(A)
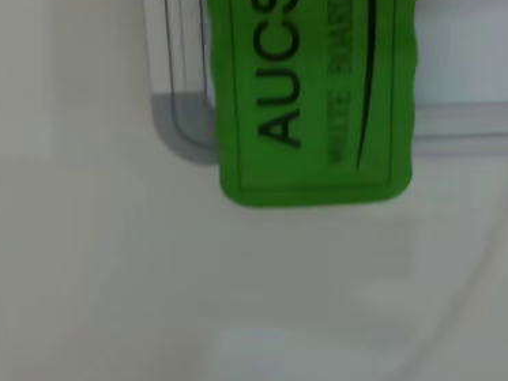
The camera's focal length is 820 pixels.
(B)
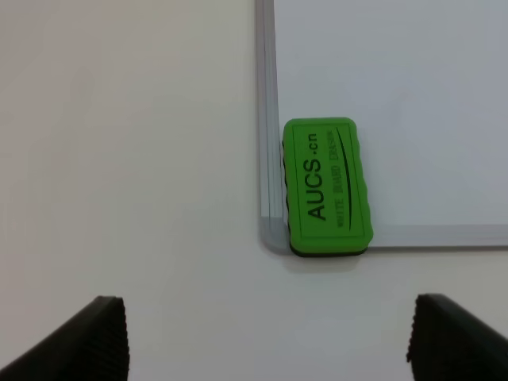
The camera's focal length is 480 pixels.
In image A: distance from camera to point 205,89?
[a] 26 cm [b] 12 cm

[a] 26 cm

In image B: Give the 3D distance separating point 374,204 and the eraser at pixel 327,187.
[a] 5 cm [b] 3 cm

[a] 5 cm

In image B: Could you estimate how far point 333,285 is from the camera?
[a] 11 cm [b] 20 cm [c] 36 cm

[c] 36 cm

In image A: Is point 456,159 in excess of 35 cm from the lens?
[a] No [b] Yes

[a] No

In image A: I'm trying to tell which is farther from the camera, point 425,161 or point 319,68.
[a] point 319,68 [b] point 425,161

[b] point 425,161

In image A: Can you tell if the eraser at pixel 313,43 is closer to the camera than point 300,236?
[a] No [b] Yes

[b] Yes

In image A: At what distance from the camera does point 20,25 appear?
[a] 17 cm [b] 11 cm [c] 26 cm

[c] 26 cm

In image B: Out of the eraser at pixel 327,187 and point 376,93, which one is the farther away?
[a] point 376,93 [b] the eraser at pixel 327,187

[a] point 376,93

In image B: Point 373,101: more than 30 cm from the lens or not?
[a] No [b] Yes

[b] Yes

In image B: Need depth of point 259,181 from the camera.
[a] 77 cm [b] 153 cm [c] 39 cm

[c] 39 cm

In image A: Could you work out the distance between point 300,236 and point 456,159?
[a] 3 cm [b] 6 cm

[b] 6 cm

